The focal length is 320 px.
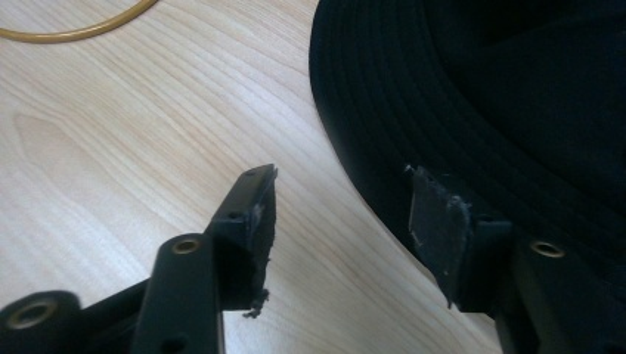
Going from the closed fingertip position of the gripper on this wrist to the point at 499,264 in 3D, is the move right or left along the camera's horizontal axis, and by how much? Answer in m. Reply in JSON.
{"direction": "right", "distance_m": 0.034}

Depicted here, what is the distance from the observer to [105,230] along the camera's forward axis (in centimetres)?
16.5

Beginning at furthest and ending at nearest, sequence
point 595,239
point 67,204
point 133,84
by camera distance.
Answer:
point 133,84, point 67,204, point 595,239

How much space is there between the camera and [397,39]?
0.18 metres

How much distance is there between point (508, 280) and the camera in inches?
2.76

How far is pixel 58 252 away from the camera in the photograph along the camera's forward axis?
161 millimetres

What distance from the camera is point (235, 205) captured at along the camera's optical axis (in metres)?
0.08

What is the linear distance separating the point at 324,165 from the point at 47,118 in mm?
163

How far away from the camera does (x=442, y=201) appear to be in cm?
8.5

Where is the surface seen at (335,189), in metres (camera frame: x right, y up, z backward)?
(0.013, -0.007, -0.175)

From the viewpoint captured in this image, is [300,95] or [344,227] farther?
[300,95]

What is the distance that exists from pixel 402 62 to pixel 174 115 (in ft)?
0.44

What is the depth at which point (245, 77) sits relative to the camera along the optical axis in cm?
19.8

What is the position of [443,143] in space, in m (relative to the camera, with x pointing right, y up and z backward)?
(0.068, 0.017, -0.165)

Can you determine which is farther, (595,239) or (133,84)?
(133,84)

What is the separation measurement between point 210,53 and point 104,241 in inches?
4.93

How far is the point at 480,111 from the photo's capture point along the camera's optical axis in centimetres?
16.5

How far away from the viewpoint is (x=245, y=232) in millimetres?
73

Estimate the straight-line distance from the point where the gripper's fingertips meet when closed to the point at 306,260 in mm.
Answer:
63

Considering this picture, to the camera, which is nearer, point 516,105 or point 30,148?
point 516,105

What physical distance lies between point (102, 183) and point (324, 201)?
0.12 m

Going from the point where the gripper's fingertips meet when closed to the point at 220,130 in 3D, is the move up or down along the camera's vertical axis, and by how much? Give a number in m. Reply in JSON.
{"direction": "up", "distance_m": 0.033}

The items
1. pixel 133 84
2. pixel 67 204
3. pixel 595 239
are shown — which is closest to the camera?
pixel 595 239

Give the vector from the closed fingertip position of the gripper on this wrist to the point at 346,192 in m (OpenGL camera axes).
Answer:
(0.010, -0.002, -0.062)

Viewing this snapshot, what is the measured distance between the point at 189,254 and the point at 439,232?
0.06 meters

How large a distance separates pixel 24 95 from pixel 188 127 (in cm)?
10.2

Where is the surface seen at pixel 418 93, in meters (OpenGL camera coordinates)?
(0.057, 0.045, -0.174)
